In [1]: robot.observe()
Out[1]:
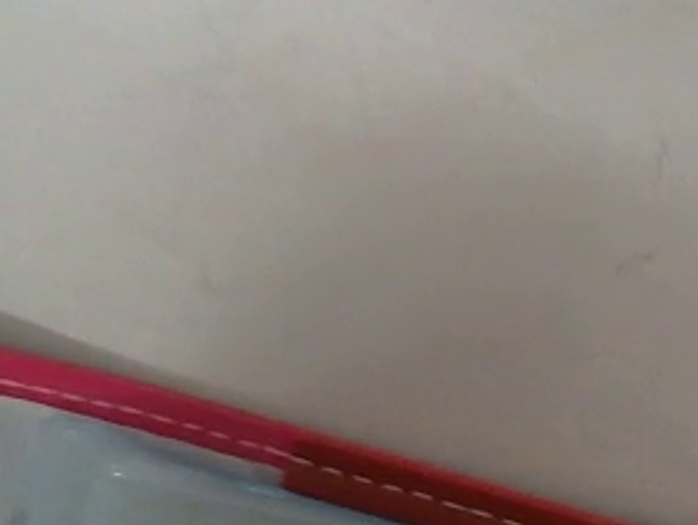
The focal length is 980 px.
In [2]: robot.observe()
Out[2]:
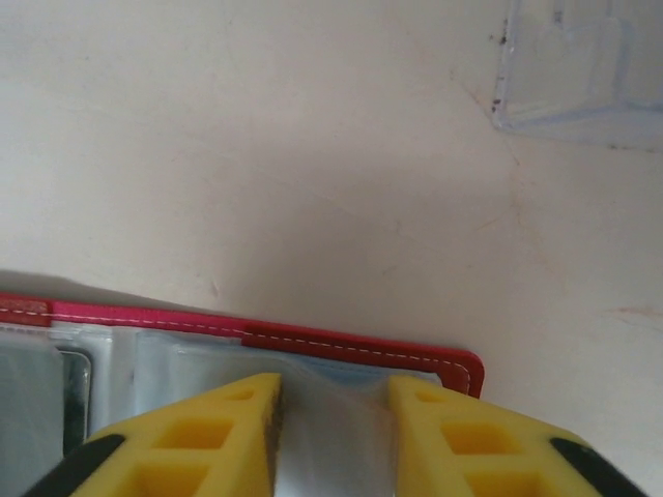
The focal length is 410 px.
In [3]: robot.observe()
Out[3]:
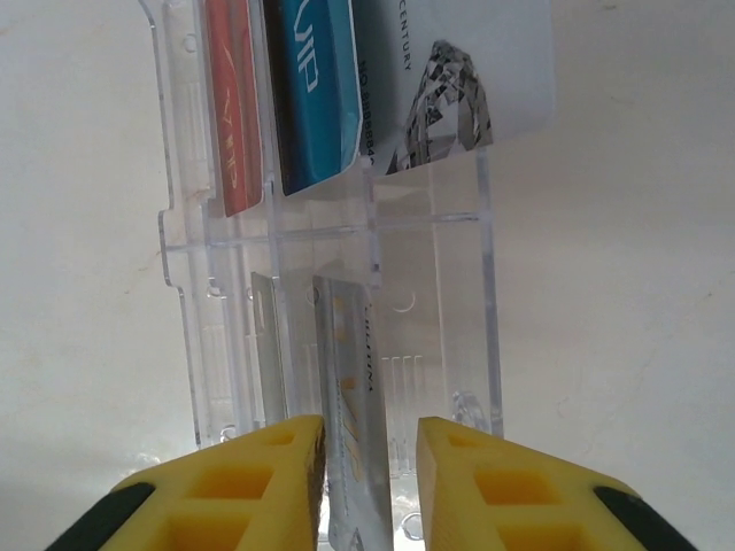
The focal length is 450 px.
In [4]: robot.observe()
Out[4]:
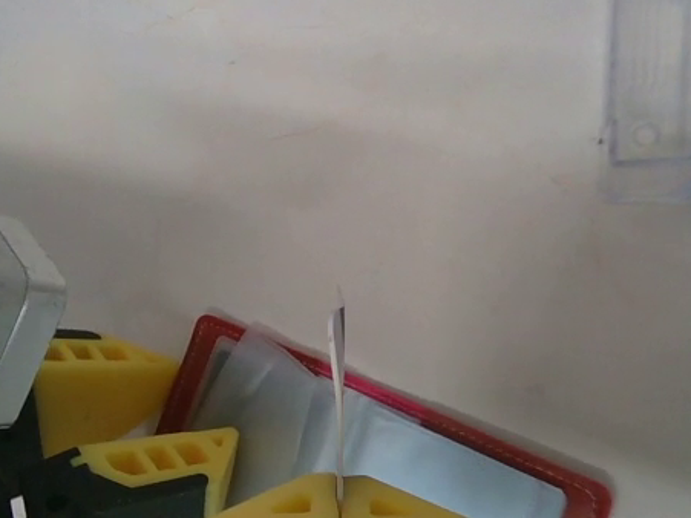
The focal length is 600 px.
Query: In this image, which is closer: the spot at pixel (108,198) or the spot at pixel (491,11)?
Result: The spot at pixel (491,11)
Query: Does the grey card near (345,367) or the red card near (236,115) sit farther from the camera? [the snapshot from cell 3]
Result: The red card
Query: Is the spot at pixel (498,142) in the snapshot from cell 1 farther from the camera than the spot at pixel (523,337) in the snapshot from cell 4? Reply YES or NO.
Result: NO
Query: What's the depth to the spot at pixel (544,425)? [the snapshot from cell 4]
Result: About 17.4 cm
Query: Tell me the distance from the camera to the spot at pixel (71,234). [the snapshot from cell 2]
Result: About 9.3 cm
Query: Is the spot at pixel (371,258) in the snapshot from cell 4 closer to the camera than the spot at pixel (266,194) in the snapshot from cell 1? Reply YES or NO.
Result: NO
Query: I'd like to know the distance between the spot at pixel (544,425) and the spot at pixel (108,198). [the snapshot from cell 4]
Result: About 21.8 cm
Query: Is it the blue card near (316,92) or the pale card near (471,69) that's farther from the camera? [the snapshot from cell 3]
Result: The blue card
